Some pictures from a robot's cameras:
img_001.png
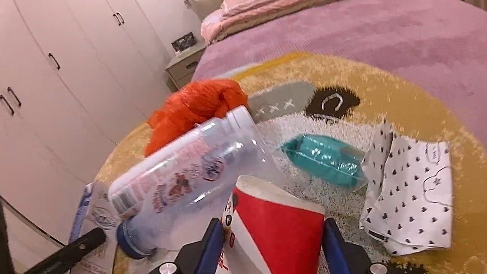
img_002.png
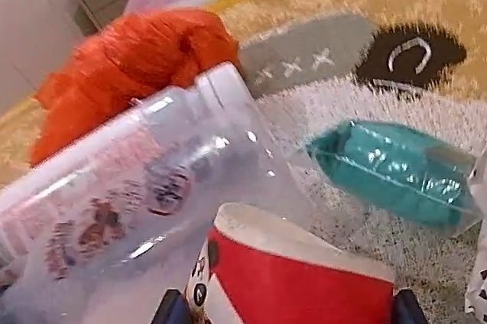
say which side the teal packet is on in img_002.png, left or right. right
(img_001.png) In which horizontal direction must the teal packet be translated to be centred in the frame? left
